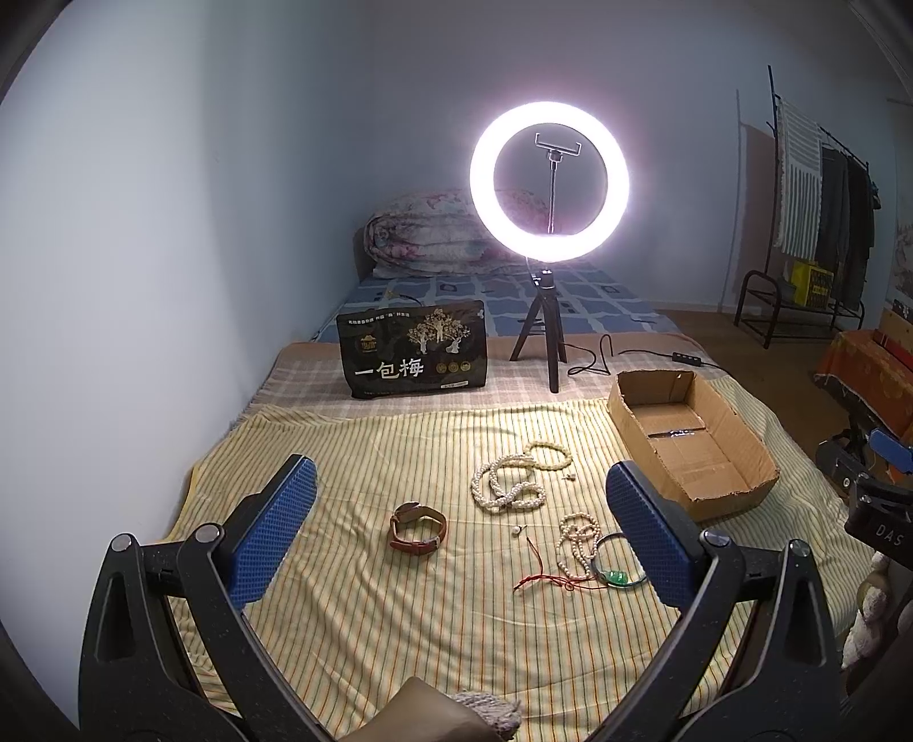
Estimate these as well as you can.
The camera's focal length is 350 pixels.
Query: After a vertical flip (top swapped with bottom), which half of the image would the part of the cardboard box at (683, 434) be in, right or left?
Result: Right.
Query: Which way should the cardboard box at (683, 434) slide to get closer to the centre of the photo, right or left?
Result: Left.
